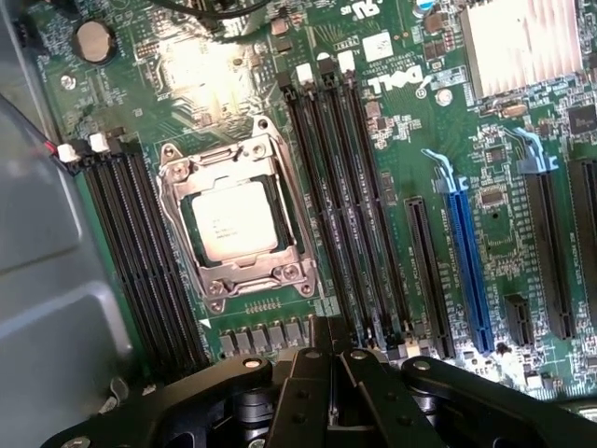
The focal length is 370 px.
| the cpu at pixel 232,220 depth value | 202 mm. |
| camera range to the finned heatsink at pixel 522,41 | 167 mm. |
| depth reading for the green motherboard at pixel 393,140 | 191 mm. |
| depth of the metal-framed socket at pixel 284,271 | 205 mm. |
